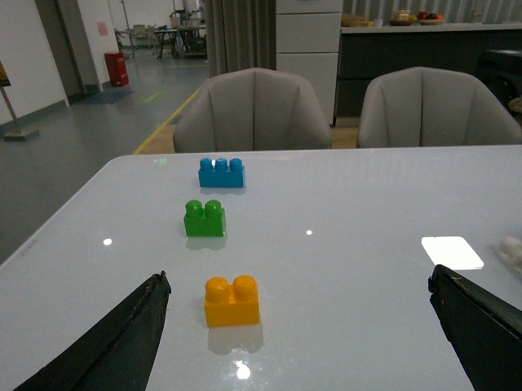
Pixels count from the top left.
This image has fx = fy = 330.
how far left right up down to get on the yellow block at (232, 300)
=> left by 4.1 cm, down by 21.8 cm
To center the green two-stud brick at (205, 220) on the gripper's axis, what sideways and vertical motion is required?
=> left by 9.9 cm, down by 22.6 cm
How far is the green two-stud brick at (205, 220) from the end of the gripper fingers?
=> 44.4 cm
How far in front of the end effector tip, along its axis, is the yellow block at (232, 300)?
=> 18.9 cm
